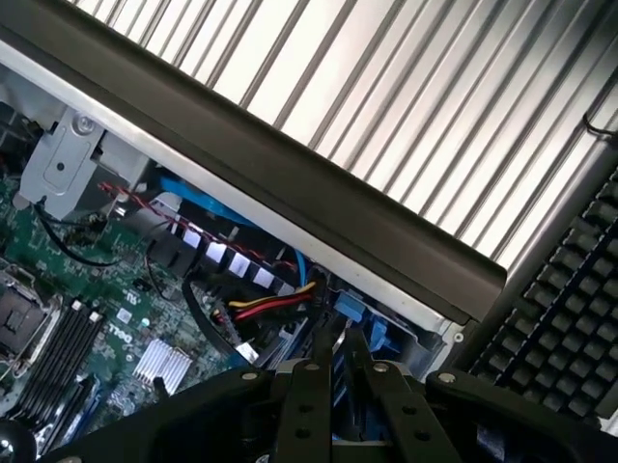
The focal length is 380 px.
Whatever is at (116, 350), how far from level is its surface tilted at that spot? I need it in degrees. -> 0
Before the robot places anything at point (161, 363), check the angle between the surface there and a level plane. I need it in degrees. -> 6
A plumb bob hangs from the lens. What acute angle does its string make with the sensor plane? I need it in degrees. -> 84
